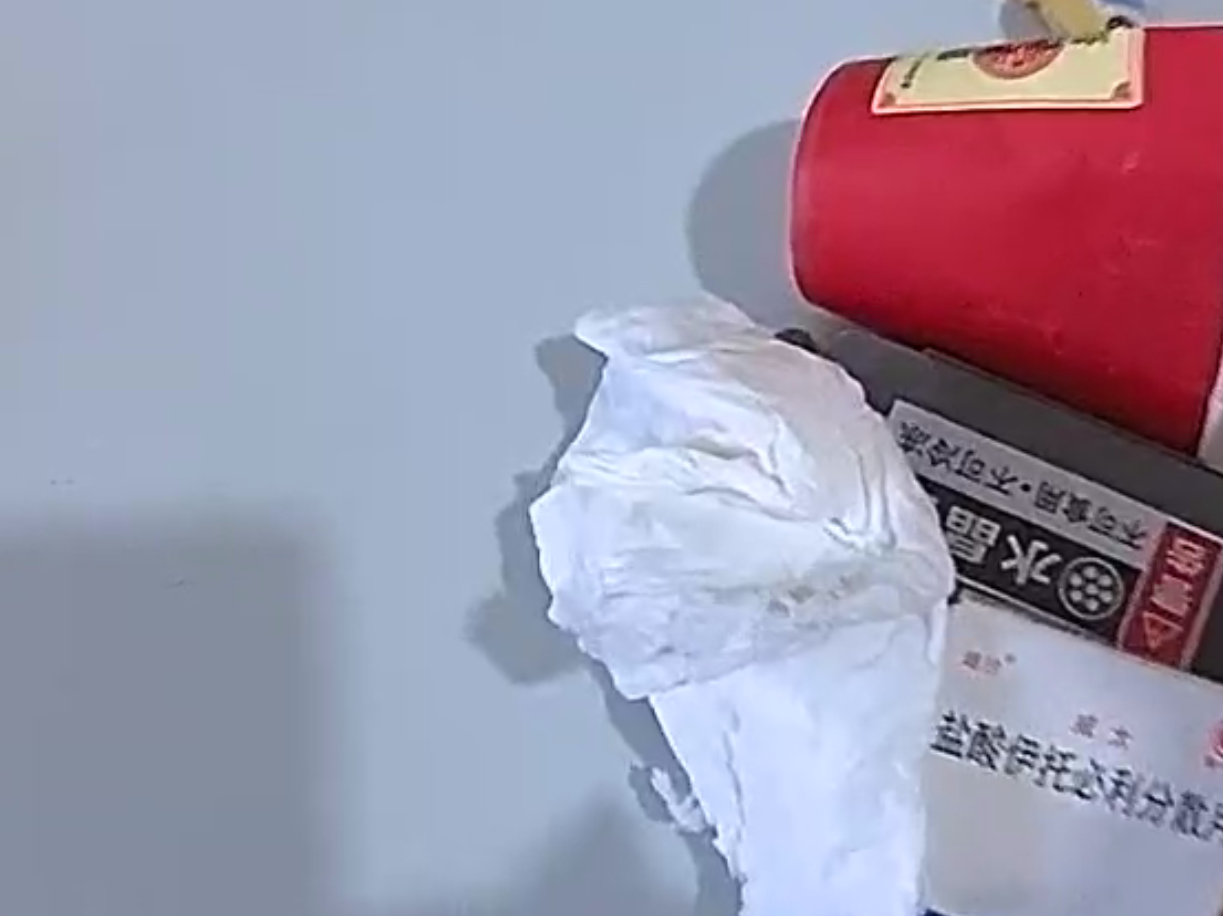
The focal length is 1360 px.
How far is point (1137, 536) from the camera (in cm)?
23.2
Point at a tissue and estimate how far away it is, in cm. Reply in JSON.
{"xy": [739, 538], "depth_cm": 21.3}
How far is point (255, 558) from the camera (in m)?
0.280
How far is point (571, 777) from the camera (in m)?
0.260
